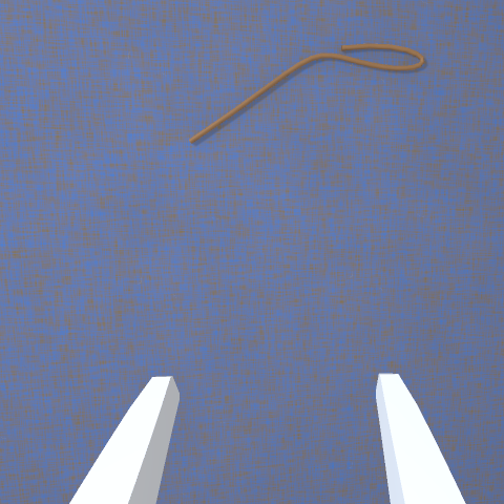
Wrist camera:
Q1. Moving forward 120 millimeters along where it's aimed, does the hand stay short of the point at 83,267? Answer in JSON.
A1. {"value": true}

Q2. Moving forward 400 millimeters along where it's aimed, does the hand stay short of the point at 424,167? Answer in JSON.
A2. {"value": false}

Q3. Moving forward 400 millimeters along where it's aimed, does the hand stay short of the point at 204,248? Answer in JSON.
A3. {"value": false}

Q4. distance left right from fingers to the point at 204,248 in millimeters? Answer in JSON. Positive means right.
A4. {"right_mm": -76}

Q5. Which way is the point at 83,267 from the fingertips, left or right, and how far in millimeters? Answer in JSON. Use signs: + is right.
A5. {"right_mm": -174}

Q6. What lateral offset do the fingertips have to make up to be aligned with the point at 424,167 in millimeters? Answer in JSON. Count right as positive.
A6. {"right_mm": 116}

